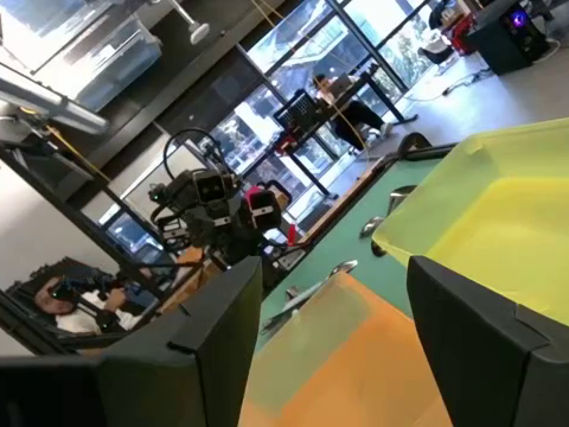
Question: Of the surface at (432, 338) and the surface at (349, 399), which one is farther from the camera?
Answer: The surface at (349, 399).

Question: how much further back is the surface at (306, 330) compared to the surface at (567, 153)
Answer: About 0.114 m.

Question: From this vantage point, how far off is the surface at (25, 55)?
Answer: About 3.124 m.

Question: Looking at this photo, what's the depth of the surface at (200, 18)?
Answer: About 4.141 m.

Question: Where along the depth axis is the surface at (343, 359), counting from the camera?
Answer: About 0.445 m.

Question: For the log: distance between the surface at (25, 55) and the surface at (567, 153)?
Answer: About 3.778 m.

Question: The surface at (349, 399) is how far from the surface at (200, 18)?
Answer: About 4.483 m.

